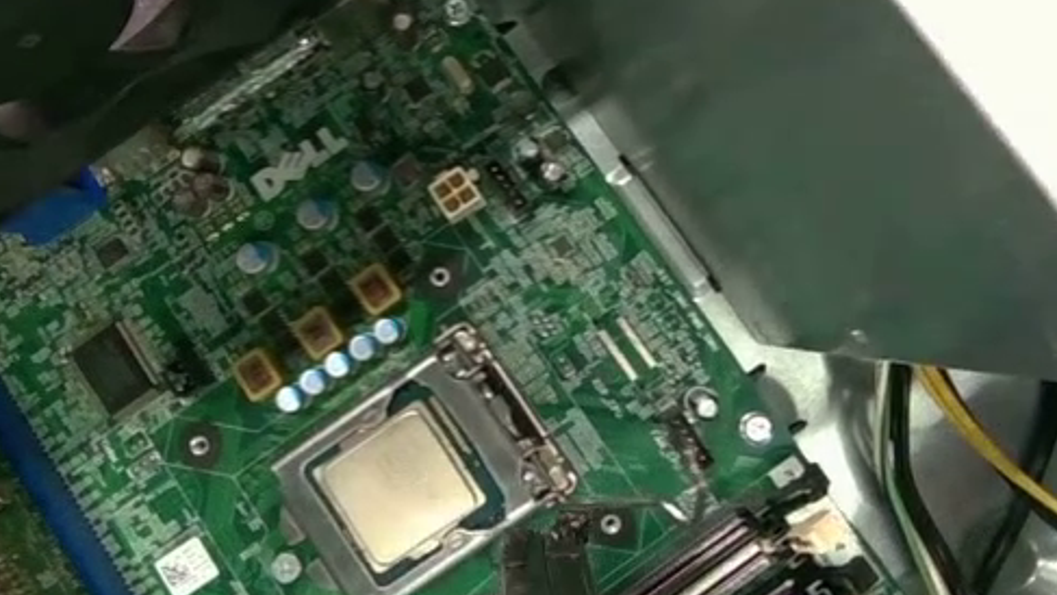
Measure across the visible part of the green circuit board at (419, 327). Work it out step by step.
Real size ≈ 15.9 cm
Edge pixels: (108, 551), (613, 189)
Size in pixels = √((613 - 108)² + (551 - 189)²) = 621 px
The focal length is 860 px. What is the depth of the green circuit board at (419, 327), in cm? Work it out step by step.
Depth = focal length · real size / size in pixels = 860 · 15.9 / 621 = 22.0 cm
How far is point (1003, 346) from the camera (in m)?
0.106
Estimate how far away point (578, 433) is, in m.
0.217
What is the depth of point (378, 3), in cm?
21.4
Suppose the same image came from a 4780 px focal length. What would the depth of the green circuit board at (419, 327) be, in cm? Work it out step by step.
Depth = focal length · real size / size in pixels = 4780 · 15.9 / 621 = 122.4 cm
